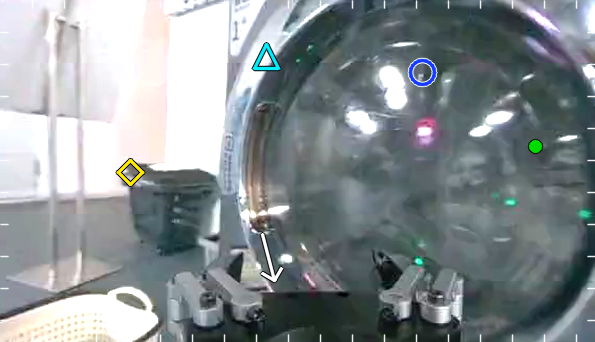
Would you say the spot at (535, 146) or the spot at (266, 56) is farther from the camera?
the spot at (266, 56)
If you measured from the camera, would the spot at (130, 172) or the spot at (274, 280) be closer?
the spot at (274, 280)
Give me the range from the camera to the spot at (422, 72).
39.9 cm
